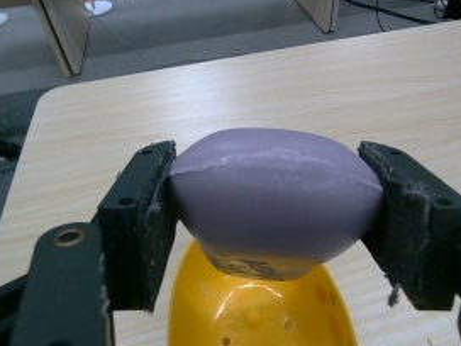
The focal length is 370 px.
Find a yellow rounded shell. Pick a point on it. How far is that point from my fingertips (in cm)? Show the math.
Where the fingertips would meet: pixel (268, 167), depth ~ 11.4 cm
Yellow rounded shell: pixel (251, 309), depth ~ 19.0 cm
Ahead = object depth - fingertip depth = 19.0 - 11.4 = 7.6 cm
Right of the fingertips ~ -0.2 cm
Down from the fingertips ~ 7.9 cm
Distance = sqrt(ahead**2 + right**2 + down**2) = sqrt(7.6**2 + (-0.2)**2 + 7.9**2) = 11.0 cm
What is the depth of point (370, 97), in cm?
35.9
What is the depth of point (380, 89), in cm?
36.8
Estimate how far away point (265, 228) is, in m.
0.08
